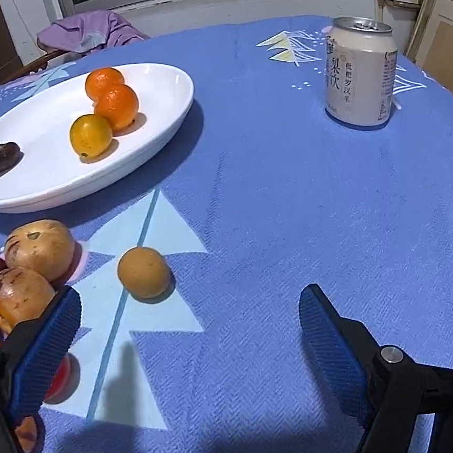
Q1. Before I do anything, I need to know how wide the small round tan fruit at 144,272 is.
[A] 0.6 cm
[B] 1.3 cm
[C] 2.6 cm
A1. C

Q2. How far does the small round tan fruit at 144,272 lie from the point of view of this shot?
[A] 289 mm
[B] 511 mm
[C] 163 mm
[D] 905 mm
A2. C

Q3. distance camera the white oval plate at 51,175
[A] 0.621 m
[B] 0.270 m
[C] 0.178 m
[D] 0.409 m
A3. B

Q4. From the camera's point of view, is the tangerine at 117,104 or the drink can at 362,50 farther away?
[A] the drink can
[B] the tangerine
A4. B

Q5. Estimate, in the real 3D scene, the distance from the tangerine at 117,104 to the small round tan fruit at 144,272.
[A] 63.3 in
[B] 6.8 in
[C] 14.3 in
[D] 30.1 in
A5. B

